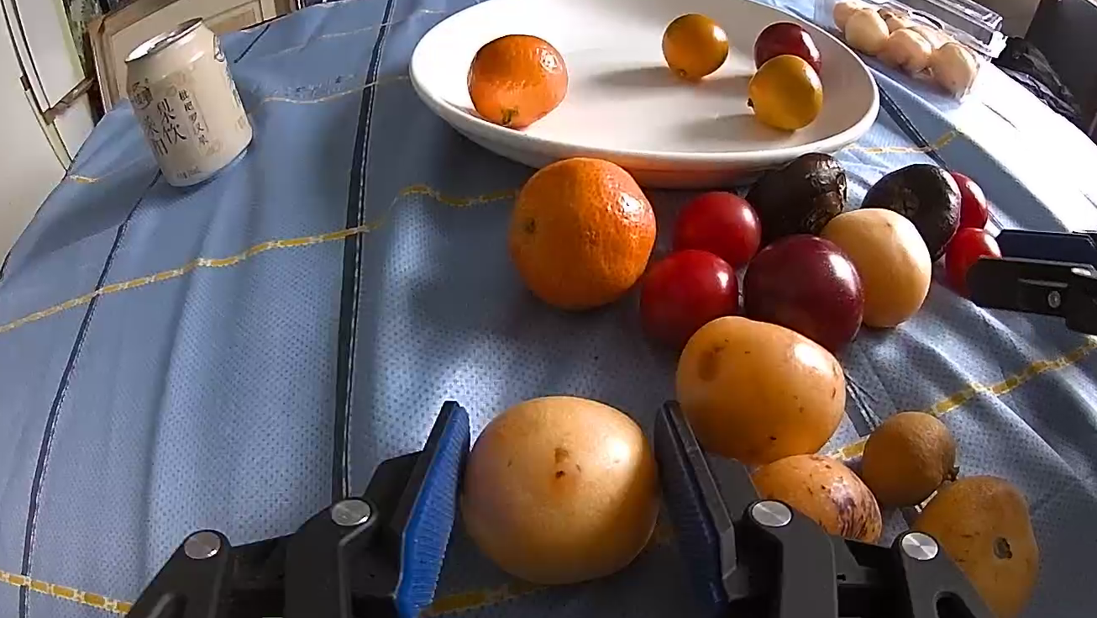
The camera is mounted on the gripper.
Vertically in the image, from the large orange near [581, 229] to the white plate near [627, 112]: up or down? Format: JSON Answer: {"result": "up"}
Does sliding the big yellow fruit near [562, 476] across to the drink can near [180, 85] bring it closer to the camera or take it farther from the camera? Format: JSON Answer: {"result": "farther"}
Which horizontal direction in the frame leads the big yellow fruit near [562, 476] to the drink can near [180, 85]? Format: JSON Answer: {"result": "left"}
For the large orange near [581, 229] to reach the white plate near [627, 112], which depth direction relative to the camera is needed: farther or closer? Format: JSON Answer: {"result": "farther"}
